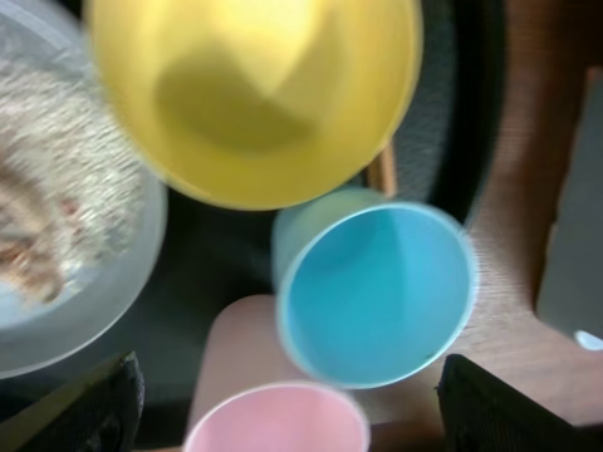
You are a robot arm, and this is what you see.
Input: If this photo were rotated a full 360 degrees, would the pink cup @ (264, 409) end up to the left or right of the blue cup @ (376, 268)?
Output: left
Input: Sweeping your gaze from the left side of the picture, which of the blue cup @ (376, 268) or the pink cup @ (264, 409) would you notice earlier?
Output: the pink cup
